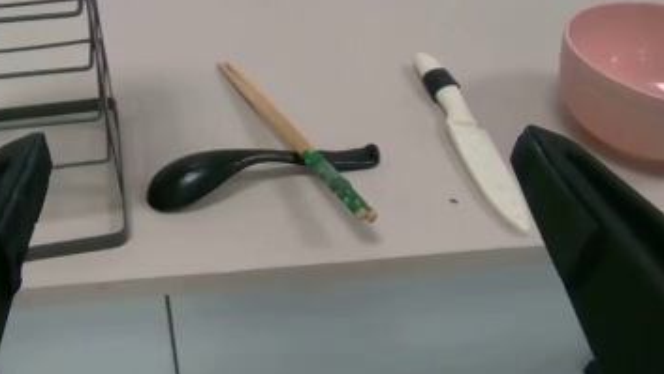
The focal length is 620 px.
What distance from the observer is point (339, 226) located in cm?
39.3

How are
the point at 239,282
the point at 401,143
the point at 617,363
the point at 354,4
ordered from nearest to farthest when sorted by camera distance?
1. the point at 617,363
2. the point at 239,282
3. the point at 401,143
4. the point at 354,4

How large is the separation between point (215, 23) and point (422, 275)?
1.077 feet

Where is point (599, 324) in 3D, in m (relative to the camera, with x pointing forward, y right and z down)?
(0.108, 0.043, 0.023)

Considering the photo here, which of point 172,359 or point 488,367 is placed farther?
point 488,367

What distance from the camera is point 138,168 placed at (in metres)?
0.417

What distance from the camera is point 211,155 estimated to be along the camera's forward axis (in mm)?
395

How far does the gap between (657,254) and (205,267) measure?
287 millimetres

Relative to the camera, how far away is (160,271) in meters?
0.351

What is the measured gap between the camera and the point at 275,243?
376mm

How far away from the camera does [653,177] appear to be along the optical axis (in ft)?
1.506

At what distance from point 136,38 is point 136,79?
73 millimetres

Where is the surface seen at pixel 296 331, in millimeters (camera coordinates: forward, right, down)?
(424, -26, 100)

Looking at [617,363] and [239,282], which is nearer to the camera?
[617,363]

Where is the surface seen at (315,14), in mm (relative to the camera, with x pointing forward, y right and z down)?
(611, -19, -171)

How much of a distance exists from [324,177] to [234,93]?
145mm

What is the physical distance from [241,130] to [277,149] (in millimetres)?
35

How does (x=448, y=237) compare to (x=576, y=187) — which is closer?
(x=576, y=187)

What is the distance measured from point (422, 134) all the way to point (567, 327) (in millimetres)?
184

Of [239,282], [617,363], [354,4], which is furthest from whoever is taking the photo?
[354,4]

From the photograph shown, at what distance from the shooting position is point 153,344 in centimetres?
40.4

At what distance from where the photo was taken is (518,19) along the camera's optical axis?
2.064 ft

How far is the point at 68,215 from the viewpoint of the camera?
373 millimetres
